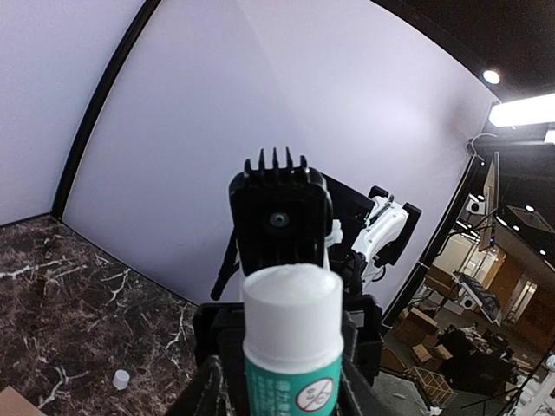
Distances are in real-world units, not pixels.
Input: Please determine how far apart pixel (411, 22) and pixel (419, 18) are.
Output: 9 cm
Input: Please determine how far apart pixel (122, 24) and pixel (502, 36) are.
Output: 272 cm
Input: Please determine how far apart pixel (498, 41) and pixel (205, 188) are.
Output: 268 cm
Input: Could you estimate how far pixel (502, 36) is from the camera?
Output: 166 cm
Input: I want the one farther from the camera, pixel (419, 18) or pixel (205, 188).
Output: pixel (419, 18)
